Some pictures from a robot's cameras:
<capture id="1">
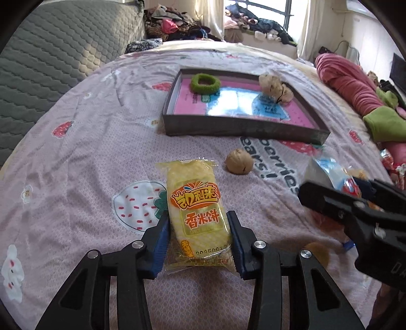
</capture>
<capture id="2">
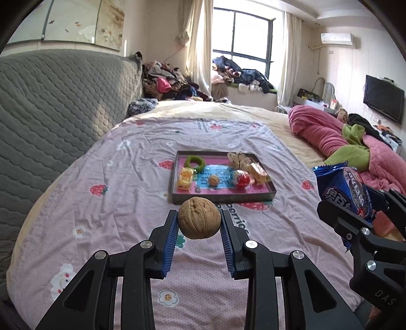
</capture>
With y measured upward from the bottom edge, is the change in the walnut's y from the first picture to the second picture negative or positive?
Negative.
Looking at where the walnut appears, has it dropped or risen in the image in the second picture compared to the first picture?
Dropped.
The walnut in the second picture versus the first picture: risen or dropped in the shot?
Dropped.
